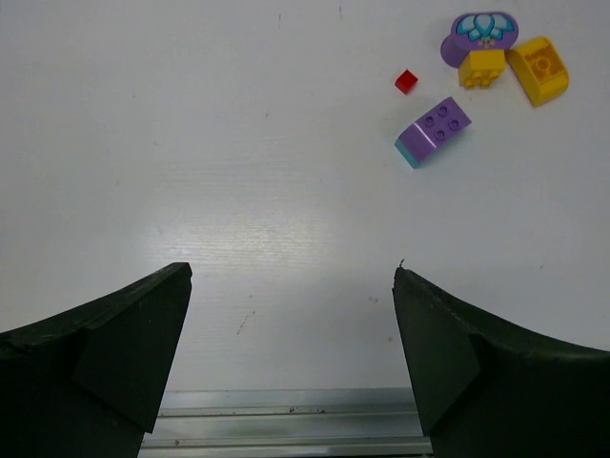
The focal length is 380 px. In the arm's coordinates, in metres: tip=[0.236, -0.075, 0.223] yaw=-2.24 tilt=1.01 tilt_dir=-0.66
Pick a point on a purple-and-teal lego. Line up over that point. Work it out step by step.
Purple-and-teal lego: pixel (445, 119)
Where the gripper would land: (302, 277)
Gap right in the image ≈ 0.127 m
Gap up in the image ≈ 0.140 m
Image right, in the arm's axes = (cos(yaw), sin(yaw)) = (cos(-2.24), sin(-2.24)) = (-0.620, -0.784)
Image up, in the arm's axes = (-sin(yaw), cos(yaw)) = (0.784, -0.620)
Move = gap right × image right + gap up × image up = 0.127 × (-0.620, -0.784) + 0.140 × (0.784, -0.620) = (0.031, -0.186) m
New position = tip + move = (0.236, -0.075) + (0.031, -0.186) = (0.267, -0.261) m
Length of the move = √(0.031² + (-0.186)²) = 0.189 m
Already lined up (within 0.02 m)? 0.189 ≥ 0.02, so no
